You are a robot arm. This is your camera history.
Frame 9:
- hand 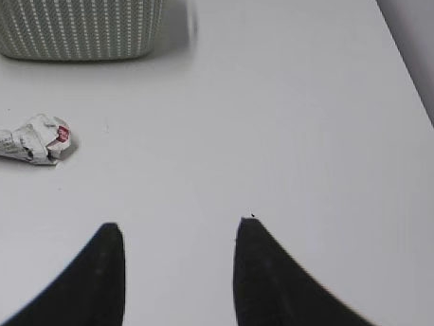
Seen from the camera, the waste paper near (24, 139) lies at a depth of 395 mm.
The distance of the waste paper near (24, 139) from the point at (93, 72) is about 125 mm.
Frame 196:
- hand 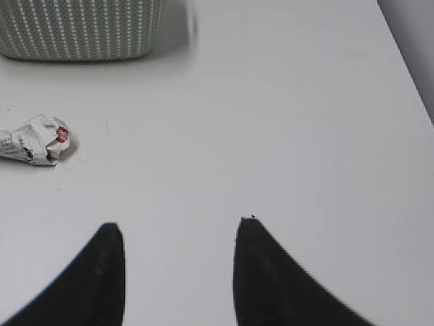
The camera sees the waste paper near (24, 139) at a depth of 394 mm.
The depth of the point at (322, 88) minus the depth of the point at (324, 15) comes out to -78 mm.
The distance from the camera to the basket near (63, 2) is 419 mm.
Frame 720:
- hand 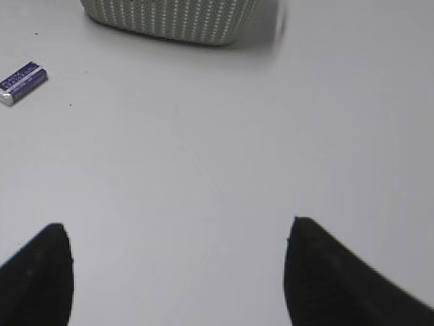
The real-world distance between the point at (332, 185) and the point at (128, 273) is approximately 195 mm.
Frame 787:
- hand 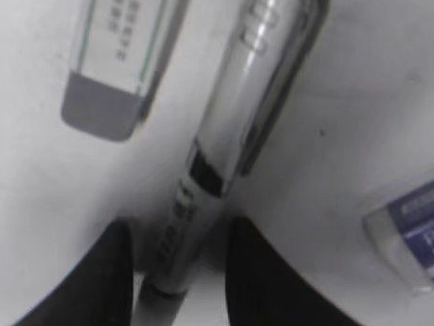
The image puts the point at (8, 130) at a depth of 105 mm.
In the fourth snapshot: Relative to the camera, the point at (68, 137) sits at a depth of 105 mm.
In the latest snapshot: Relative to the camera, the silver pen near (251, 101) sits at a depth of 90 mm.
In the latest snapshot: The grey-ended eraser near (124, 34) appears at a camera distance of 82 mm.
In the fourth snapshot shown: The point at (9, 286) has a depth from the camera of 131 mm.
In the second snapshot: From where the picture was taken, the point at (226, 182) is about 416 mm away.
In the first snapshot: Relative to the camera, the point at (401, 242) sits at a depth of 399 mm.
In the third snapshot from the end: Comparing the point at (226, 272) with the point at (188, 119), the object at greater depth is the point at (188, 119).
